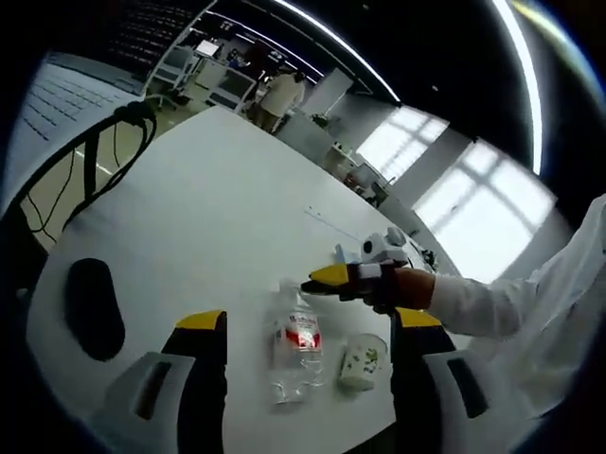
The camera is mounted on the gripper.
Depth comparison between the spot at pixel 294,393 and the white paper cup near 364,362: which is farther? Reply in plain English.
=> I think the white paper cup near 364,362.
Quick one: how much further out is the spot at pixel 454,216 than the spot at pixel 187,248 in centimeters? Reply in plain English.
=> Roughly 204.9 centimetres farther from the camera.
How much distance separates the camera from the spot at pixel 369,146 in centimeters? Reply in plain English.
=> That's 434.0 centimetres.
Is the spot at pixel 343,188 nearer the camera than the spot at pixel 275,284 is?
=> No
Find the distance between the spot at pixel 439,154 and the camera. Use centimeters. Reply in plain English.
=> It's about 271.4 centimetres away.
